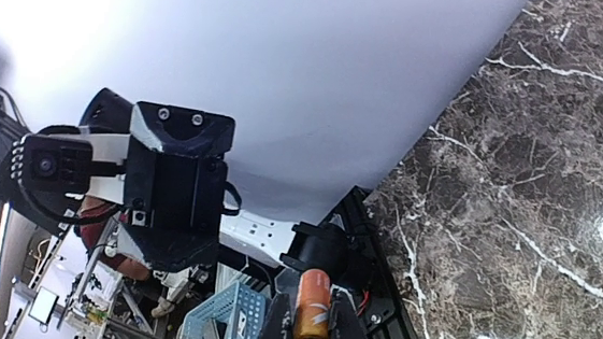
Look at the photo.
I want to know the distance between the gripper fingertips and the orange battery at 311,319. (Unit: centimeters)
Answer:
roughly 0.9cm
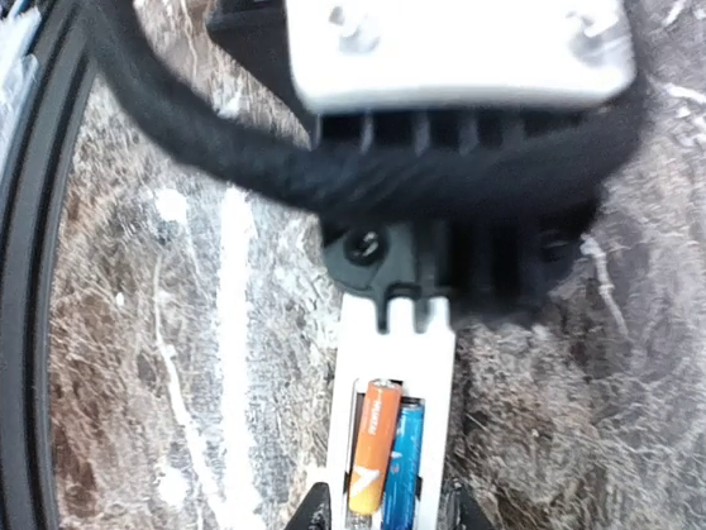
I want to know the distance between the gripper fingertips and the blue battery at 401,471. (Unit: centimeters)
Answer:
roughly 3.0cm
